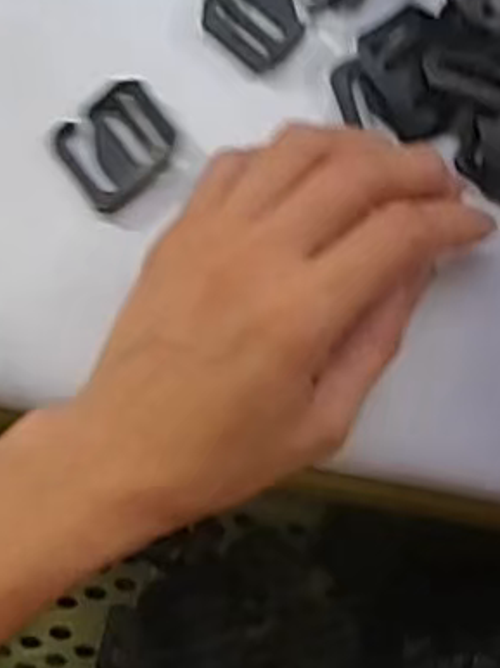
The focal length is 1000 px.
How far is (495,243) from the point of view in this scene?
1.049 feet

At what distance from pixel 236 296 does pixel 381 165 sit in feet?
0.185

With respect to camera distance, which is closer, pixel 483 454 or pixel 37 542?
pixel 37 542

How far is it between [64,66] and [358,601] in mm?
241

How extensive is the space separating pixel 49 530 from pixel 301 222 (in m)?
0.108

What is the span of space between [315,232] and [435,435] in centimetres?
8.4

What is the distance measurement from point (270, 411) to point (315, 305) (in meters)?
0.032

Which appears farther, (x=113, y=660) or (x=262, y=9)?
(x=113, y=660)

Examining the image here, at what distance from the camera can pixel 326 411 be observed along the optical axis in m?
0.286

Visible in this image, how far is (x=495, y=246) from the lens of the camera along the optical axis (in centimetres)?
31.9

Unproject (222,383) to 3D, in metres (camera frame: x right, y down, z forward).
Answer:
(-0.007, 0.013, 0.268)

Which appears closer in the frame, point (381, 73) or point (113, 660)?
point (381, 73)

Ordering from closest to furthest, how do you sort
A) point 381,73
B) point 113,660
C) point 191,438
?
1. point 191,438
2. point 381,73
3. point 113,660

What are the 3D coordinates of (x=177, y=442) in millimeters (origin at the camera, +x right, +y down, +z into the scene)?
(-20, 30, 273)

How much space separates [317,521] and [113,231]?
173 millimetres

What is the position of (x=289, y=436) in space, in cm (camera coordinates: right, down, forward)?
(1.1, 2.9, 28.2)

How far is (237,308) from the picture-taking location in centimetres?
26.5

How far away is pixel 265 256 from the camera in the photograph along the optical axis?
26.8 cm

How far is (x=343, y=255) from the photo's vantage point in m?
0.269

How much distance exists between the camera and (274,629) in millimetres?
427

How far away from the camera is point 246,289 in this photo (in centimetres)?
26.5

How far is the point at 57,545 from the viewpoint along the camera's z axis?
0.903 feet

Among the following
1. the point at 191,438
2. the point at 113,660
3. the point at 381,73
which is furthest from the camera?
the point at 113,660
